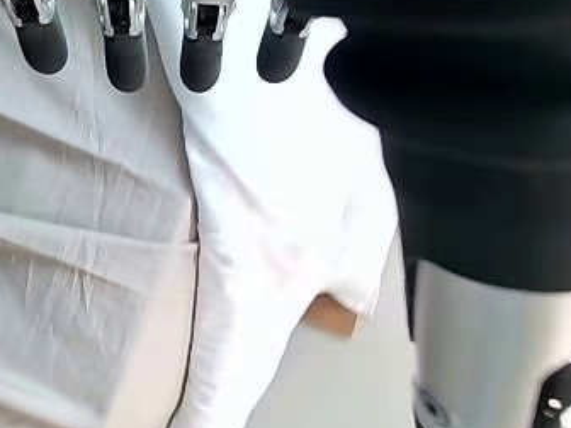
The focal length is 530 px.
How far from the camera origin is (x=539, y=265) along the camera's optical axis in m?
0.09

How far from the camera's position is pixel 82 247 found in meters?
0.42

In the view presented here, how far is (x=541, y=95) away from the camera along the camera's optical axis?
0.229 ft

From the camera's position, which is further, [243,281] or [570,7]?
[243,281]

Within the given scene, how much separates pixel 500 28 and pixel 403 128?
0.02 meters

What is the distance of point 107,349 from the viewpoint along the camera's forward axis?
0.43m

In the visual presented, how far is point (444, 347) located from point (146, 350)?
0.38m

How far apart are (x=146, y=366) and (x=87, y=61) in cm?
27.3

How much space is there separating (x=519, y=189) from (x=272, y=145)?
42.6 centimetres

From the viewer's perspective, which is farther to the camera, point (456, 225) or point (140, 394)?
point (140, 394)

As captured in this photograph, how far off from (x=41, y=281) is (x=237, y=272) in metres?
0.18

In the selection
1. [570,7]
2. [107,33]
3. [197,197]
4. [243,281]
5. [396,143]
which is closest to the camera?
[570,7]

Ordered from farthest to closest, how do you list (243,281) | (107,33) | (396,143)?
(243,281) → (107,33) → (396,143)

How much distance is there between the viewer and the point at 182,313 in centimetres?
47.4

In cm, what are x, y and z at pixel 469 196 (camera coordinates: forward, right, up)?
(8.3, 2.6, 0.3)

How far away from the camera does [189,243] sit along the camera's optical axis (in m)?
0.45

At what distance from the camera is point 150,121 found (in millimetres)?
445

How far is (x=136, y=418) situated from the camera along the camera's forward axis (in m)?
0.49

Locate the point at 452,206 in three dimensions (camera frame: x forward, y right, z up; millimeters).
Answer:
(86, 25, 1)

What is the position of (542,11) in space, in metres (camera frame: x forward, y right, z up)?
(0.063, 0.027, 0.022)

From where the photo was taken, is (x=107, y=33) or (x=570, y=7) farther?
(x=107, y=33)

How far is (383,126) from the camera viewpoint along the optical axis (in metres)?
0.09

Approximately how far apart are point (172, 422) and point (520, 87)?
0.61m
